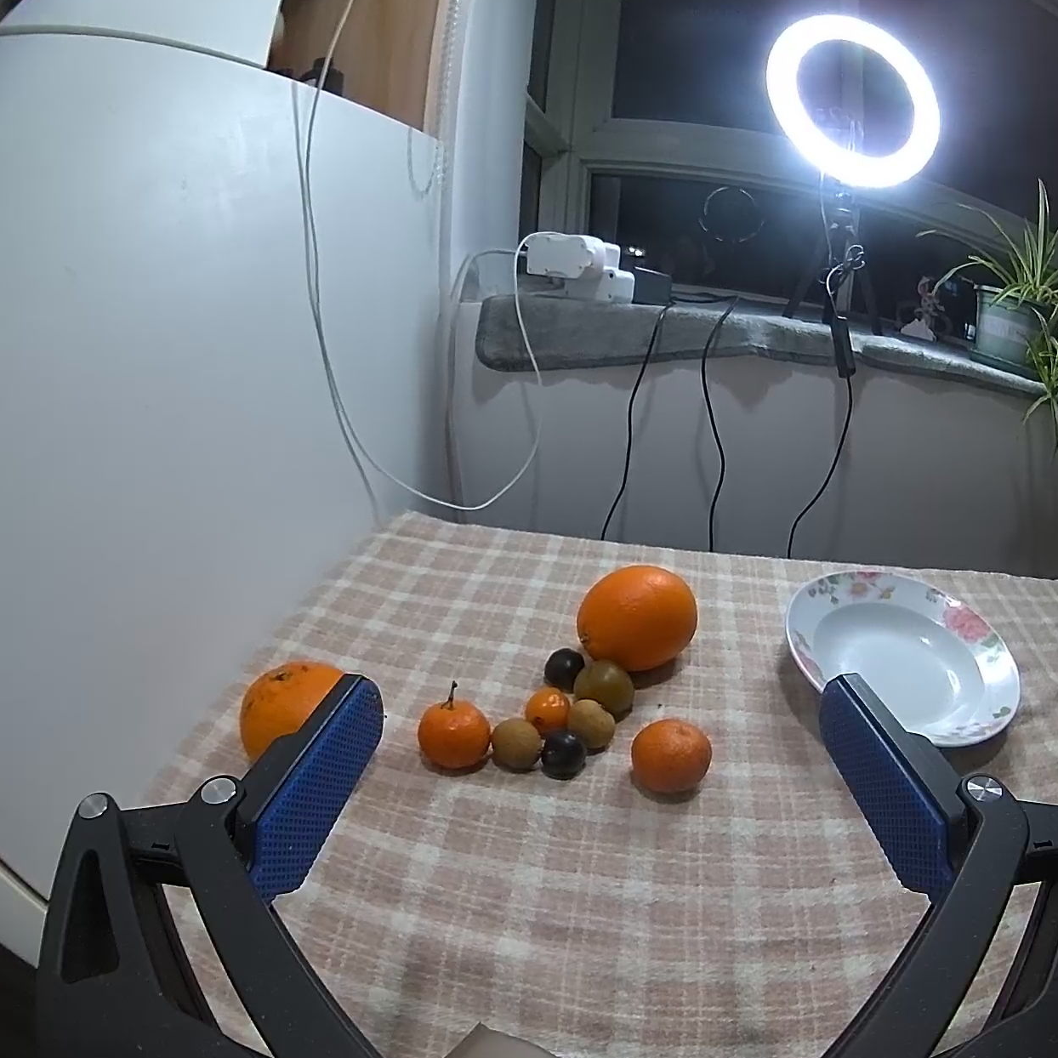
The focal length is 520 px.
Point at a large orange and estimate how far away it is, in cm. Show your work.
Position in the image: (637, 616)
Edges: (577, 618), (696, 618)
Span in pixels = 696 - 577 = 119 px
Actual span: about 7.4 cm
Distance = focal length * actual span / span in pixels = 520 * 7.4 / 119 = 32.3 cm
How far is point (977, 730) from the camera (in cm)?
23.0
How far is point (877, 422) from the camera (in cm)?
56.0
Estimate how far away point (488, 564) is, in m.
0.423
